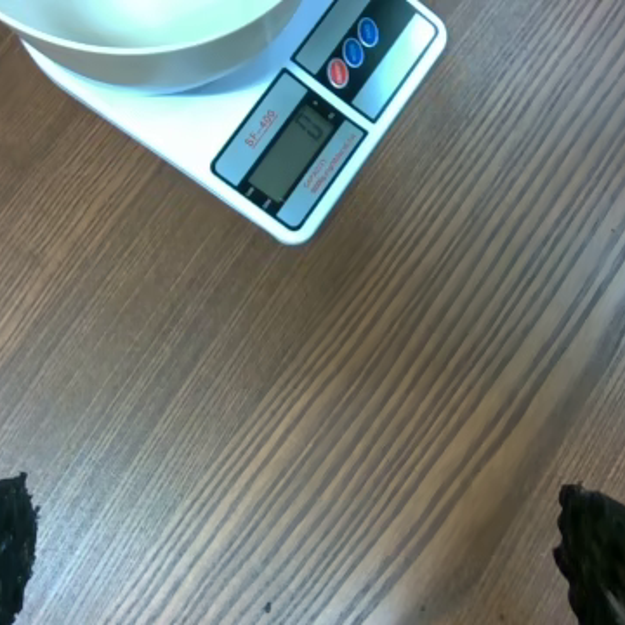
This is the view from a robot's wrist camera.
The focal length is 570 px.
1. How should I move, left or right, to get my gripper in line with the scale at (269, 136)? Use a full sentence.
Aligning the TCP with the scale requires a shift to the left.
2. how much further forward from the jaw tips to the scale
[metres] Use a full sentence.
The approach-axis offset between the TCP and the scale is 0.227 meters.
